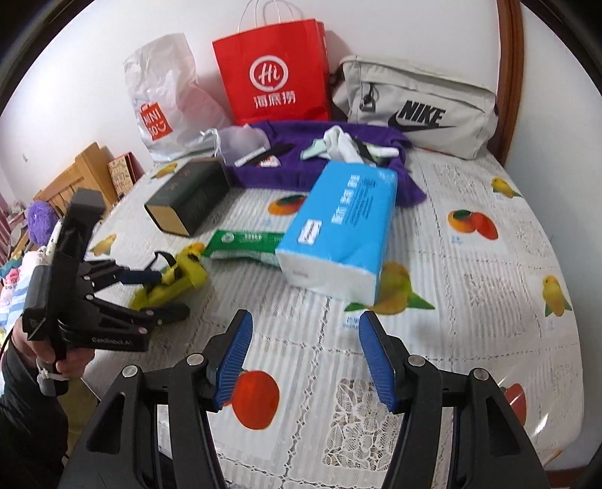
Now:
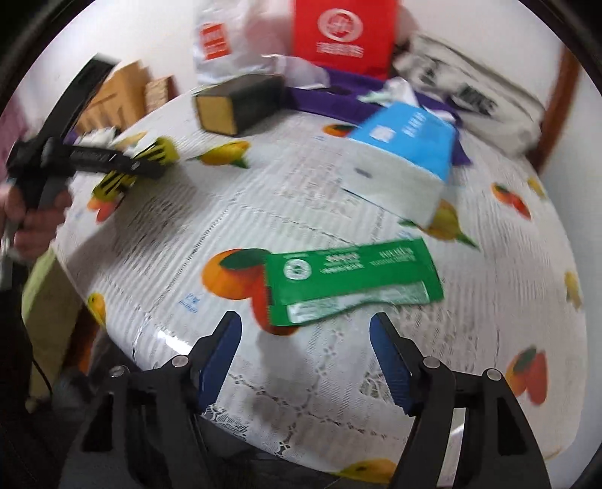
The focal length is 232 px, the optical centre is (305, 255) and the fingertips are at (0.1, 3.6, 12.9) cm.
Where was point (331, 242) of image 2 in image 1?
[285, 347]
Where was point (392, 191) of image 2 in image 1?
[332, 283]
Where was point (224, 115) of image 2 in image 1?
[174, 221]
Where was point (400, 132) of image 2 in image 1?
[328, 222]
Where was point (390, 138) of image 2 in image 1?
[317, 237]
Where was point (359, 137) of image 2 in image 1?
[288, 243]
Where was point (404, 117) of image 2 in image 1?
[335, 194]
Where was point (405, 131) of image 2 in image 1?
[334, 217]
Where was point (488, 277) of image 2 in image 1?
[445, 338]
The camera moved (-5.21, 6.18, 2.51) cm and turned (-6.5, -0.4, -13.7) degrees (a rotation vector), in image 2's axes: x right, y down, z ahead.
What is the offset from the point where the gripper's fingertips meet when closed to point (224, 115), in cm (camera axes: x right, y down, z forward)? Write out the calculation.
Same point in image 1: (174, 221)
Lens distortion: too large to triangulate
Depth ≈ 24.4 cm
Right of the camera ≈ -10.4 cm
Down from the camera ≈ -18.0 cm
Offset = (right, down, depth) - fingertips = (-10.4, -18.0, 24.4) - (0.1, 3.6, 12.9) = (-10.5, -21.6, 11.5) cm
Is that point where the fingertips would close? no
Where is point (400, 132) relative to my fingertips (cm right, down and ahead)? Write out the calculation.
Same point in image 1: (328, 222)
Lens distortion: too large to triangulate
Depth ≈ 17.0 cm
Right of the camera ≈ 8.3 cm
Down from the camera ≈ -10.8 cm
Offset = (right, down, depth) - fingertips = (8.3, -10.8, 17.0) - (0.1, 3.6, 12.9) = (8.2, -14.4, 4.1) cm
Is that point where the fingertips would close? no
